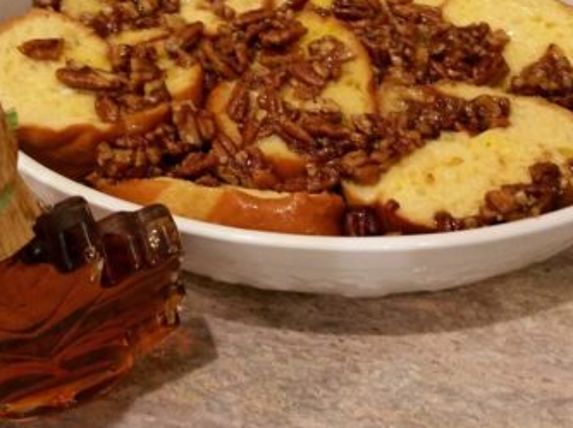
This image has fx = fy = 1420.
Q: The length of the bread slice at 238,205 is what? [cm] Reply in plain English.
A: About 9.1 centimeters.
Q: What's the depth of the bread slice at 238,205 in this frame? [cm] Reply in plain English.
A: Roughly 52.0 centimeters from the viewpoint.
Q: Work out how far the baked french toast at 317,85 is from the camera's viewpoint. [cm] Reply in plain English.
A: 57.8 centimeters or so.
